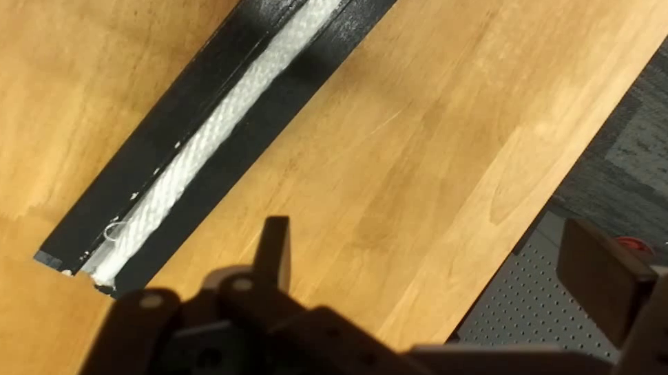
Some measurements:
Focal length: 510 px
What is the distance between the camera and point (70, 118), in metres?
0.345 m, roughly.

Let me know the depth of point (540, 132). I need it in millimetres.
I'd estimate 415 mm.

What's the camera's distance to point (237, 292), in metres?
Somewhere near 0.111 m.

